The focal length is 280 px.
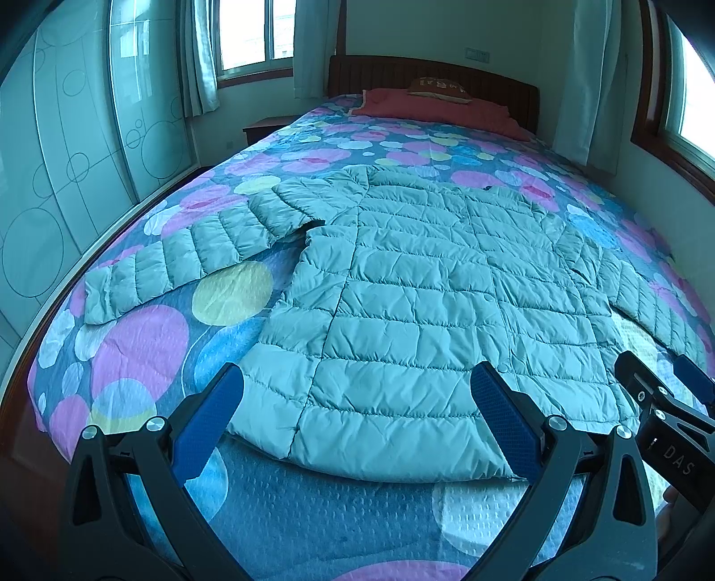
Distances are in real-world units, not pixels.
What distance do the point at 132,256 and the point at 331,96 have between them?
174.2 cm

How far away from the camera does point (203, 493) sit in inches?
5.64

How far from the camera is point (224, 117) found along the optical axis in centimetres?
172.9

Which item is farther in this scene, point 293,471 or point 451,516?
point 293,471

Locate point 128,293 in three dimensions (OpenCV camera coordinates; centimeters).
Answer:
(-30.5, 0.5, 27.4)

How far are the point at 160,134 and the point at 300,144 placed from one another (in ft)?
5.568

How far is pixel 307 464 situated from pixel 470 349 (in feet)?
0.551

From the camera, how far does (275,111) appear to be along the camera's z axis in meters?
1.684

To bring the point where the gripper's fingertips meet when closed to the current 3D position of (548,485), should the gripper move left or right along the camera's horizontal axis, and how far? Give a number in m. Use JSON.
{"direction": "right", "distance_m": 0.044}

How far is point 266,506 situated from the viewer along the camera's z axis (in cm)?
14.4

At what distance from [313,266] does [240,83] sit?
218.2 centimetres

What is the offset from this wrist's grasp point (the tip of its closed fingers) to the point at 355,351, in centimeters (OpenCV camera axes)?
(-0.2, 1.8, 10.5)

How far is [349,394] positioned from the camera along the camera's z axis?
20.1 cm

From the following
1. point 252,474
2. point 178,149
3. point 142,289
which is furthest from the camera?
point 178,149

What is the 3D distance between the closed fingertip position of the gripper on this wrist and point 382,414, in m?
0.080

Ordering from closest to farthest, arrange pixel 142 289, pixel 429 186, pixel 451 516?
pixel 451 516 < pixel 142 289 < pixel 429 186

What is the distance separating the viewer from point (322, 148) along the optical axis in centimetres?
72.3

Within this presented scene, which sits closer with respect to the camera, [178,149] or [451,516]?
[451,516]

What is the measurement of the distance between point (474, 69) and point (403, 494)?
80.54 inches

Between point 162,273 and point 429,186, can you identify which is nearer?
point 162,273

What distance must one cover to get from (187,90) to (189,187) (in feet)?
6.222

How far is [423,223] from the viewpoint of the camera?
0.385m

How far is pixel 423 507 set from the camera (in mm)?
142

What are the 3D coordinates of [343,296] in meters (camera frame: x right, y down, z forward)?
(-0.015, 0.006, 0.284)

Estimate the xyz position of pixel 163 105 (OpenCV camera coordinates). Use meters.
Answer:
(-1.518, -1.440, 1.379)

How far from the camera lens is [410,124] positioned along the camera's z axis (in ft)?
3.457

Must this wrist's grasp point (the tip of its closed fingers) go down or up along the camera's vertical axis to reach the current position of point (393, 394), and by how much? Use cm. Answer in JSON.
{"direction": "down", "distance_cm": 4.4}
